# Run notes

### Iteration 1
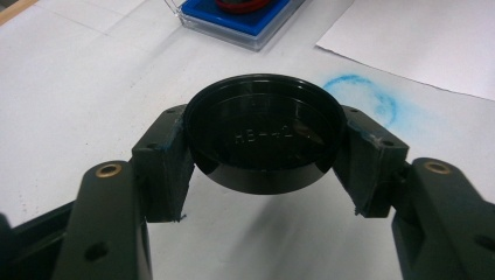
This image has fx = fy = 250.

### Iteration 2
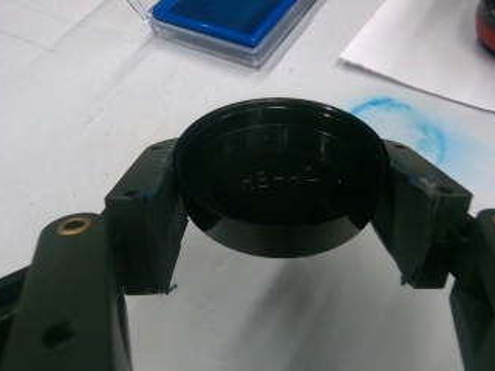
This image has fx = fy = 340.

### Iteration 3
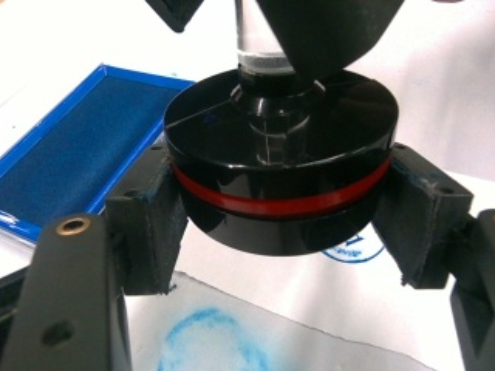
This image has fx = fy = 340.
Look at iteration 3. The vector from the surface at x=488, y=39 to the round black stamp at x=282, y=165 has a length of 26.2cm.
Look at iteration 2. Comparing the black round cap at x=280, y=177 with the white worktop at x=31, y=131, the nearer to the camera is the black round cap.
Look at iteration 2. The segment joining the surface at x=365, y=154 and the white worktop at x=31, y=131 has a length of 20.4cm.
